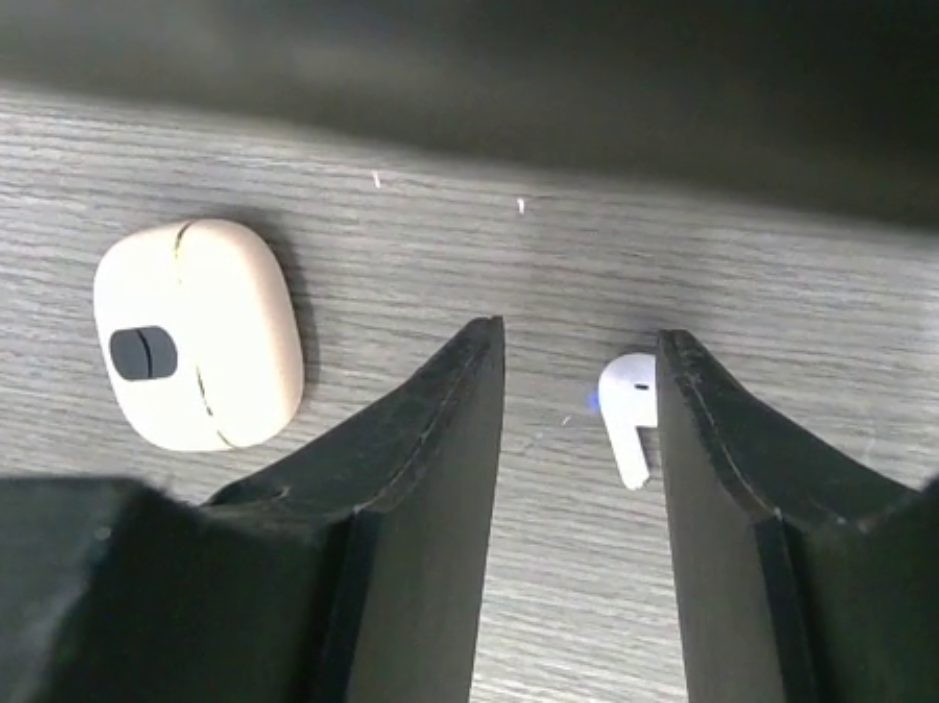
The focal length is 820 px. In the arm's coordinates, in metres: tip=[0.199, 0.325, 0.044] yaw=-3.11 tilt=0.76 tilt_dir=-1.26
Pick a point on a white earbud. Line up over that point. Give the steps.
White earbud: pixel (629, 411)
Going straight down, the gripper lands at: (616, 307)
Gap right in the image ~ 0.004 m
Gap up in the image ~ -0.020 m
Image right, in the arm's axes = (cos(yaw), sin(yaw)) = (cos(-3.11), sin(-3.11)) = (-1.000, -0.032)
Image up, in the arm's axes = (-sin(yaw), cos(yaw)) = (0.032, -1.000)
Move = gap right * image right + gap up * image up = 0.004 * (-1.000, -0.032) + (-0.020) * (0.032, -1.000) = (-0.005, 0.020) m
Goal = tip + move = (0.199, 0.325) + (-0.005, 0.020) = (0.194, 0.345) m
Length of the move = sqrt((-0.005)**2 + 0.020**2) = 0.021 m
Lined up to begin with (within 0.02 m)? 0.021 >= 0.02, so no
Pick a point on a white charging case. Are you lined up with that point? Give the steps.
White charging case: pixel (195, 309)
Going straight down, the gripper lands at: (616, 307)
Gap right in the image ~ -0.087 m
Gap up in the image ~ 0.000 m
Image right, in the arm's axes = (cos(yaw), sin(yaw)) = (cos(-3.11), sin(-3.11)) = (-1.000, -0.032)
Image up, in the arm's axes = (-sin(yaw), cos(yaw)) = (0.032, -1.000)
Move = gap right * image right + gap up * image up = -0.087 * (-1.000, -0.032) + 0.000 * (0.032, -1.000) = (0.087, 0.003) m
Goal = tip + move = (0.199, 0.325) + (0.087, 0.003) = (0.286, 0.328) m
Length of the move = sqrt(0.087**2 + 0.003**2) = 0.087 m
Lined up (within 0.02 m)? 0.087 >= 0.02, so no
